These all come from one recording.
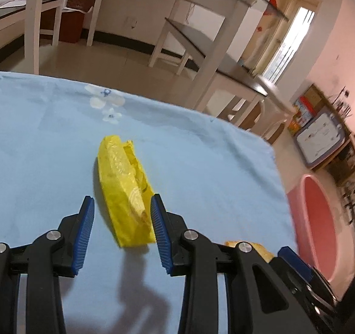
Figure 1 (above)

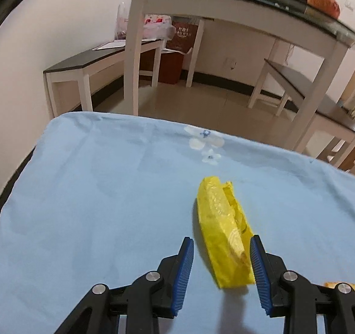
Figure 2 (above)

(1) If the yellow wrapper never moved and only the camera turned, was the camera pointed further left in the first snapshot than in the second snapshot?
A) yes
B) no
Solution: B
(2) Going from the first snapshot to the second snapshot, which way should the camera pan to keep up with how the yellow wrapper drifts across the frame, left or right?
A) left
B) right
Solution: B
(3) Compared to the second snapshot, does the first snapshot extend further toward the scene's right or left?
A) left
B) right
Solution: B
